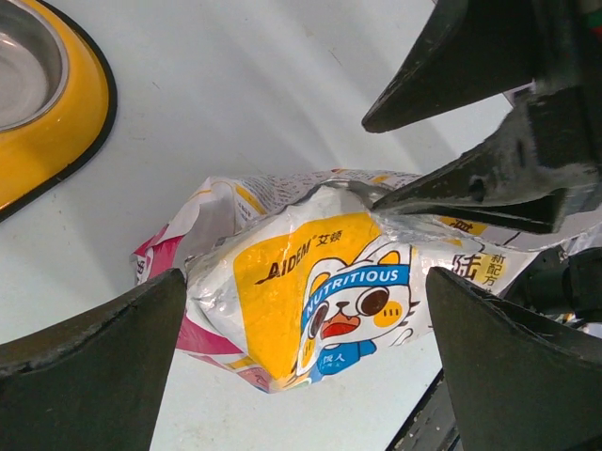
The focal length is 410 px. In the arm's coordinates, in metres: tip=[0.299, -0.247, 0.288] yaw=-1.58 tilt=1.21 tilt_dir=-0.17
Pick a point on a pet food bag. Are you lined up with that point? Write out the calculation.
Pet food bag: at (306, 268)
Going straight down, the gripper lands at: (270, 289)
Error right in the picture: about 0.018 m
Error up in the picture: about 0.012 m
Picture right, in the arm's axes = (cos(yaw), sin(yaw)) = (cos(-1.58), sin(-1.58)) = (-0.009, -1.000)
Picture up, in the arm's axes = (-sin(yaw), cos(yaw)) = (1.000, -0.009)
Move = error right * picture right + error up * picture up = 0.018 * (-0.009, -1.000) + 0.012 * (1.000, -0.009) = (0.012, -0.018) m
New position = tip + move = (0.299, -0.247) + (0.012, -0.018) = (0.311, -0.265) m
Distance to move = sqrt(0.012^2 + (-0.018)^2) = 0.022 m
Lined up (within 0.02 m)? 0.022 >= 0.02, so no
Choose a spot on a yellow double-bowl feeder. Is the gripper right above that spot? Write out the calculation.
Yellow double-bowl feeder: at (15, 89)
Going straight down, the gripper lands at: (270, 289)
Error right in the picture: about -0.187 m
Error up in the picture: about 0.205 m
Picture right, in the arm's axes = (cos(yaw), sin(yaw)) = (cos(-1.58), sin(-1.58)) = (-0.009, -1.000)
Picture up, in the arm's axes = (-sin(yaw), cos(yaw)) = (1.000, -0.009)
Move = error right * picture right + error up * picture up = -0.187 * (-0.009, -1.000) + 0.205 * (1.000, -0.009) = (0.207, 0.185) m
New position = tip + move = (0.299, -0.247) + (0.207, 0.185) = (0.506, -0.062) m
Distance to move = sqrt(0.207^2 + 0.185^2) = 0.278 m
Lined up (within 0.02 m)? 0.278 >= 0.02, so no
